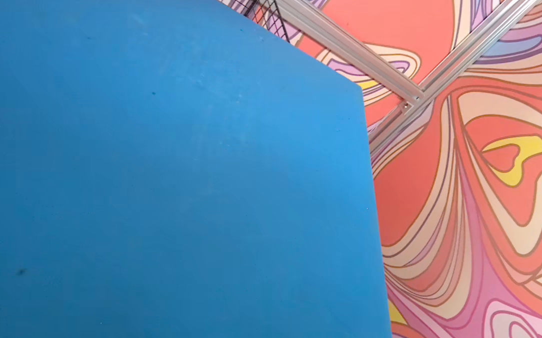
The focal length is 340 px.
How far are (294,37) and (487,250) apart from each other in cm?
47.6

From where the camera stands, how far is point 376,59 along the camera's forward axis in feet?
1.892

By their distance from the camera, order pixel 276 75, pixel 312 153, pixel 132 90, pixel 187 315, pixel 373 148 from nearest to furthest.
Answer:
pixel 187 315 → pixel 132 90 → pixel 312 153 → pixel 276 75 → pixel 373 148

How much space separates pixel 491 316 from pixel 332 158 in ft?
1.717

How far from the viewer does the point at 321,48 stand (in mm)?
576

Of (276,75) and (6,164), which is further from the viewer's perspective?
(276,75)

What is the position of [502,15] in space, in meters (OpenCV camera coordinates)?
(0.430, -0.273, 0.565)

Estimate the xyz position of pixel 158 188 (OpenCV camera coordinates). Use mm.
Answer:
(-36, 7, 128)

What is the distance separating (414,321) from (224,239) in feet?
2.074

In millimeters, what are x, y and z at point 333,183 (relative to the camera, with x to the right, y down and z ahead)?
(34, 7, 177)

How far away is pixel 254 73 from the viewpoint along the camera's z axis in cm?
19.3

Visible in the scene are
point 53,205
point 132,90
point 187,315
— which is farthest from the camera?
point 132,90

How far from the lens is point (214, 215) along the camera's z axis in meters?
0.130

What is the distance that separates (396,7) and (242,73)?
18.67 inches

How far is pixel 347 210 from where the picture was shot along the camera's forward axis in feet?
0.571

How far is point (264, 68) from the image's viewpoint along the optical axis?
0.202 metres

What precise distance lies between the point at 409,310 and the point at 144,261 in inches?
25.71

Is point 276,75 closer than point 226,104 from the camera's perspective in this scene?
No

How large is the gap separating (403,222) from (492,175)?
0.205m

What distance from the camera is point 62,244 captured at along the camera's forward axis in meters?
0.123

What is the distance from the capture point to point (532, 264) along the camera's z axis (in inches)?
18.03

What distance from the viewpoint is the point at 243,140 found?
158 millimetres
